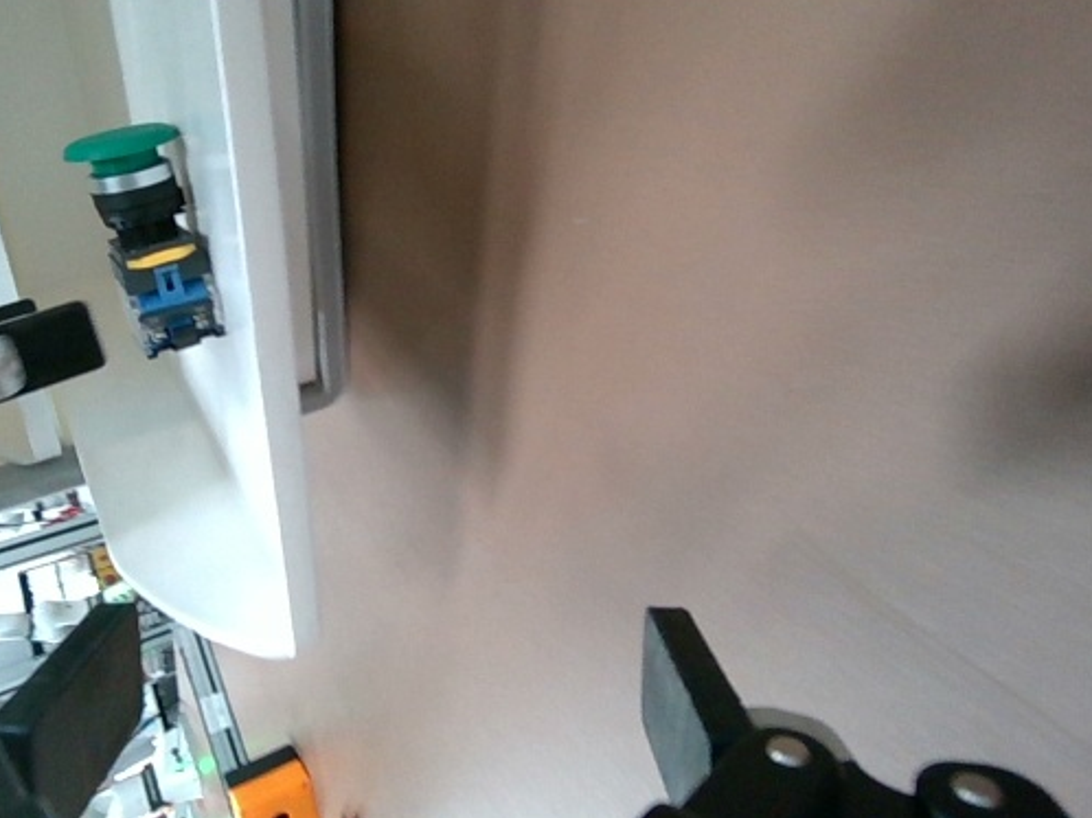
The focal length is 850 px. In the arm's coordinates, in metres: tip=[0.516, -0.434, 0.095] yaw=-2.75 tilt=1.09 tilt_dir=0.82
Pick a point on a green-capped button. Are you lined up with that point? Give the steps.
Green-capped button: at (119, 152)
Where the gripper would land if lowered straight down: (759, 486)
Error right in the image ≈ -0.227 m
Error up in the image ≈ 0.050 m
Image right, in the arm's axes = (cos(yaw), sin(yaw)) = (cos(-2.75), sin(-2.75)) = (-0.924, -0.382)
Image up, in the arm's axes = (-sin(yaw), cos(yaw)) = (0.382, -0.924)
Move = error right × image right + error up × image up = -0.227 × (-0.924, -0.382) + 0.050 × (0.382, -0.924) = (0.229, 0.041) m
Goal = tip + move = (0.516, -0.434) + (0.229, 0.041) = (0.745, -0.393) m
Length of the move = √(0.229² + 0.041²) = 0.233 m
Lined up (within 0.02 m)? 0.233 ≥ 0.02, so no
